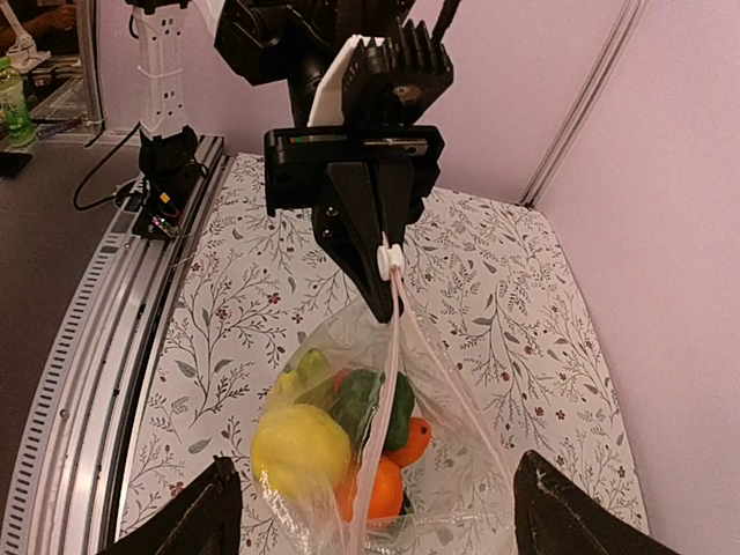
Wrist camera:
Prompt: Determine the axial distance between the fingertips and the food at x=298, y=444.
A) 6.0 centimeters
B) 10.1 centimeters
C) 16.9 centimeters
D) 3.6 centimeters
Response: B

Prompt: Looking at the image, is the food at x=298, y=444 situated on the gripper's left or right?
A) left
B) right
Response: A

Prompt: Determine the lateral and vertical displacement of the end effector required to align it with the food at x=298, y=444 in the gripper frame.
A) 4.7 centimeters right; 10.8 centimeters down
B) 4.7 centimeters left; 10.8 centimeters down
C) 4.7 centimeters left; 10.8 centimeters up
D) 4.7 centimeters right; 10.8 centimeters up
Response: B

